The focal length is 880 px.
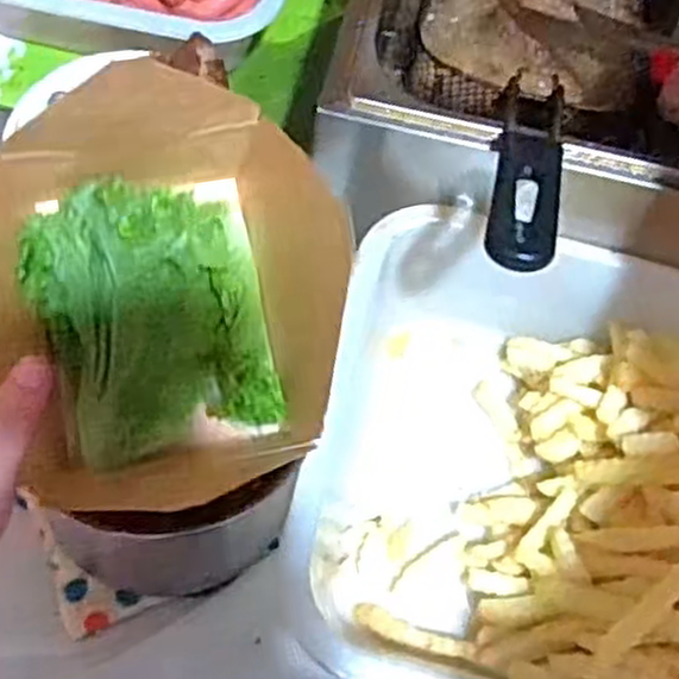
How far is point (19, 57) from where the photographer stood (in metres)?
0.714

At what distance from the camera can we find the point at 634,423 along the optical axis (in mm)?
557

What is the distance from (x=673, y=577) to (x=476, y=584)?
11.3cm

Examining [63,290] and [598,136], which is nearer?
[63,290]

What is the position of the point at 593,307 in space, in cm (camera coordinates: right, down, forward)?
(17.2, -2.4, 61.8)

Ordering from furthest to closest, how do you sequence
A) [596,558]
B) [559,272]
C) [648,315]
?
[648,315] > [559,272] > [596,558]

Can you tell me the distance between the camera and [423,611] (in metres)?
0.558

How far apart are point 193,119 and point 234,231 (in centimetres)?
8.2

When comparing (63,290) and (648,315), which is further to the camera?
(648,315)

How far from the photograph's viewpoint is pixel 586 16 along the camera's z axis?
0.682 m

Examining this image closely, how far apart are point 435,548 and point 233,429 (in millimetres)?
165

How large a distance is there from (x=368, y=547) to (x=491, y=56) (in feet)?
1.226

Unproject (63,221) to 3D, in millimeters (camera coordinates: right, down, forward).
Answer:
(-154, -66, 472)

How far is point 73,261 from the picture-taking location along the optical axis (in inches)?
18.53

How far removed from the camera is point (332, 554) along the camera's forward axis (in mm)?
563

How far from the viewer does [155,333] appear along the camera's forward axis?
48.5 centimetres

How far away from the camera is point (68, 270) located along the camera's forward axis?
0.467m

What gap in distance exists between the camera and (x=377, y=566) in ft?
1.865

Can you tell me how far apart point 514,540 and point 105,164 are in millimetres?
334

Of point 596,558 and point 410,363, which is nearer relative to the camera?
point 596,558

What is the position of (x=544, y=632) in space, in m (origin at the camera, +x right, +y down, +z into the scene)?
(0.114, 0.164, 0.525)

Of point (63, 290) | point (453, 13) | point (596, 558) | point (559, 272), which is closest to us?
point (63, 290)

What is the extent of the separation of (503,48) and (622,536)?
14.34 inches
